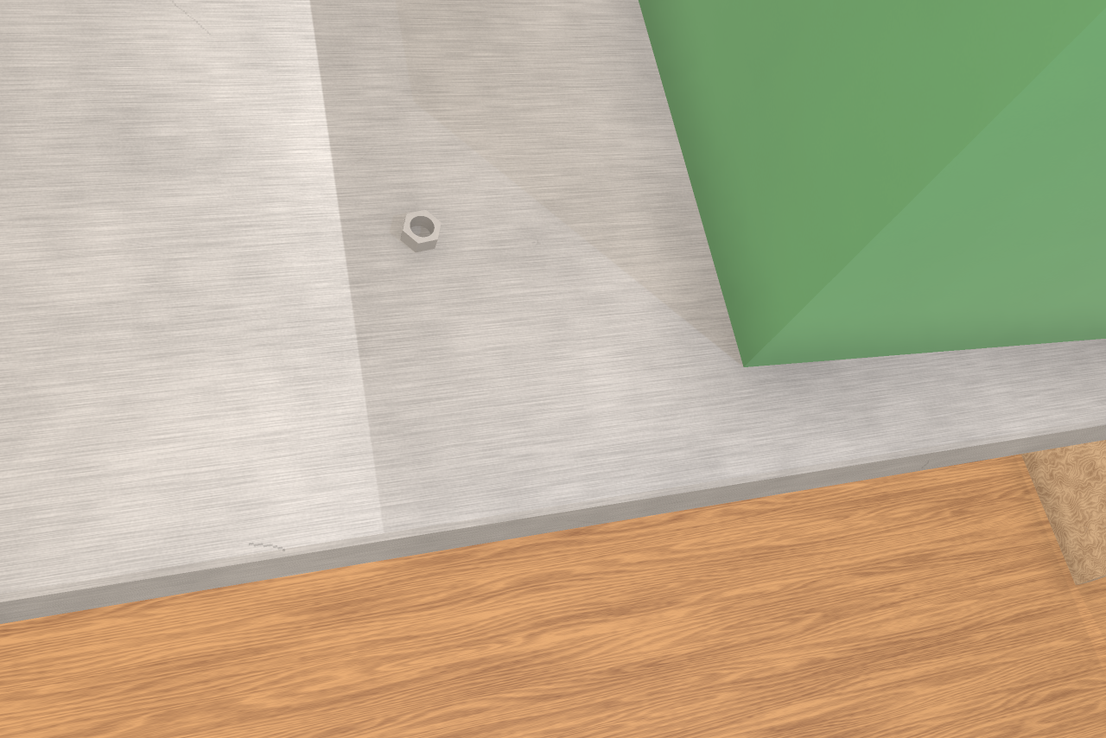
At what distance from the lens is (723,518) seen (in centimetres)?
109.5

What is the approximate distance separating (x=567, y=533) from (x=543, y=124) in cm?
67.0

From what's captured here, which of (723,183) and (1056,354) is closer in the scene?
(723,183)

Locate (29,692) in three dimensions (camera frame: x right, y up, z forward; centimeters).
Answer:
(-42.4, -26.2, 86.3)

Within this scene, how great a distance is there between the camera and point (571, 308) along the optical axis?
393mm

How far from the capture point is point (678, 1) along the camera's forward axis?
43.1cm

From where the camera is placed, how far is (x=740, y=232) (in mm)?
397

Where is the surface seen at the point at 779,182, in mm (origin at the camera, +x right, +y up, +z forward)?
(78, 64, 368)

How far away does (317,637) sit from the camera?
94.0cm

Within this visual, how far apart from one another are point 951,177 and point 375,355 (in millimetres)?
191

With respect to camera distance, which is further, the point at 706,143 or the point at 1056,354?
the point at 1056,354

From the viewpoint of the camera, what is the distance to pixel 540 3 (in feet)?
1.484

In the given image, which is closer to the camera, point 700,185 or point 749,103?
point 749,103

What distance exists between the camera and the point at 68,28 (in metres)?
0.386

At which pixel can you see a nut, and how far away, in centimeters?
(422,221), 38.8 centimeters

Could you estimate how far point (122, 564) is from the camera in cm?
31.4

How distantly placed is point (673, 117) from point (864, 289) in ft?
0.425

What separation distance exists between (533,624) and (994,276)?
0.705 m
